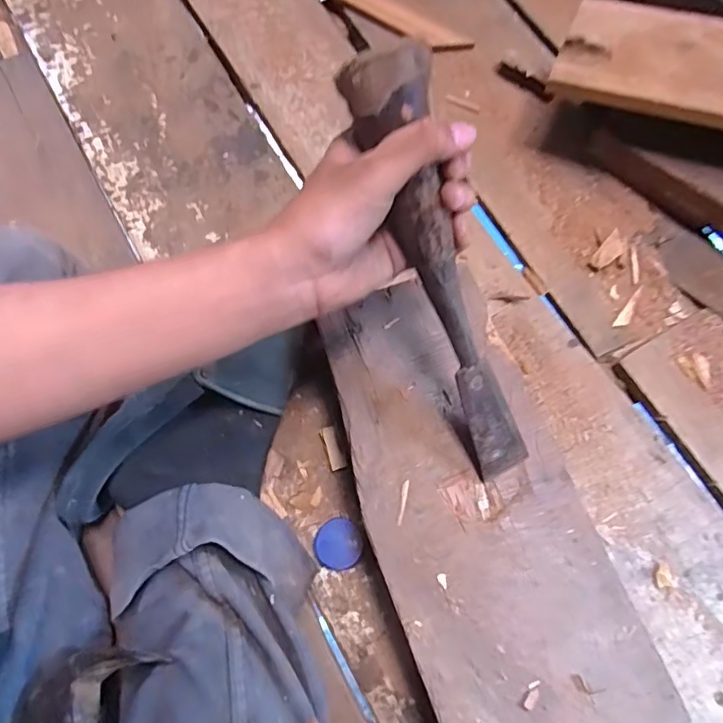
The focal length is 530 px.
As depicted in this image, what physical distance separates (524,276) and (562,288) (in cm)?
3.7

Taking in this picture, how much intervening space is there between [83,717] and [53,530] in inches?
4.60

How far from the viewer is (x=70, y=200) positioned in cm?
54.4

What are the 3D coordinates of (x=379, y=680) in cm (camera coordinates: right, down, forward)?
(1.4, 24.2, 40.1)

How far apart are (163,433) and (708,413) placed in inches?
18.02

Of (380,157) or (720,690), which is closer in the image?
(380,157)

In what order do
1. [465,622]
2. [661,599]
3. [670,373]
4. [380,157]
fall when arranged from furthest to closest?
[670,373] → [661,599] → [465,622] → [380,157]

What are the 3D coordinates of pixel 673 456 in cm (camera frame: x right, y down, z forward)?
(26.9, 8.2, 45.5)

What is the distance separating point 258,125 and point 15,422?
42.4cm

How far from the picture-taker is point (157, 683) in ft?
1.077

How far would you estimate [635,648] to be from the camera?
0.328m

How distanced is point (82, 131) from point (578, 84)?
1.644 feet

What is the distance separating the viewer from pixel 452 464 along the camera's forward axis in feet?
1.193

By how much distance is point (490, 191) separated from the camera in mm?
543

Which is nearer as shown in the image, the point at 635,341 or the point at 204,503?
the point at 204,503

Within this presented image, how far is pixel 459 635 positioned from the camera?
13.11 inches

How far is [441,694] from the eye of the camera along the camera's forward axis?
0.322m

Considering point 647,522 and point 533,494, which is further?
point 647,522

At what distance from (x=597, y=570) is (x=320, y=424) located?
23.5 cm

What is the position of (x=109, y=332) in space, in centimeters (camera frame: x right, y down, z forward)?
(-12.2, -1.4, 25.6)

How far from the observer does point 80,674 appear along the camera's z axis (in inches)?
12.98

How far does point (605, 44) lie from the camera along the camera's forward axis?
0.490 meters

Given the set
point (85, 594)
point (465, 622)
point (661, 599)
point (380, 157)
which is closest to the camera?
point (380, 157)
